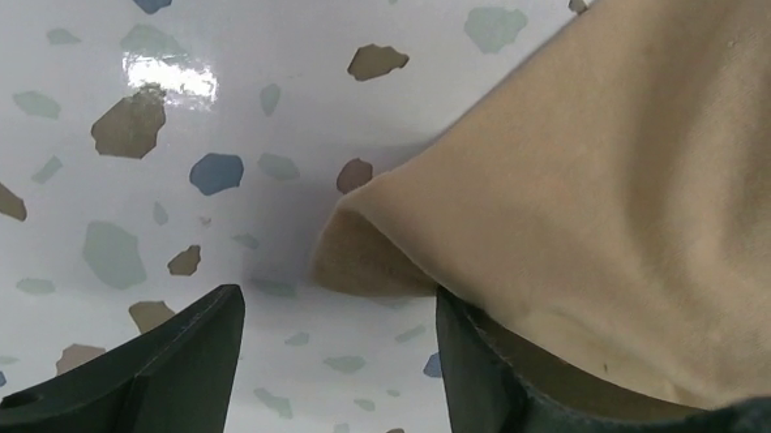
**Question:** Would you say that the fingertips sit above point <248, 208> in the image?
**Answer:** No.

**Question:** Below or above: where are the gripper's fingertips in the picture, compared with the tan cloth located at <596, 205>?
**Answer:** In the picture, the gripper's fingertips are below the tan cloth located at <596, 205>.

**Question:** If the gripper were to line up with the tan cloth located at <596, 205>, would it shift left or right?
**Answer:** To reach the tan cloth located at <596, 205>, the hand has to go right.

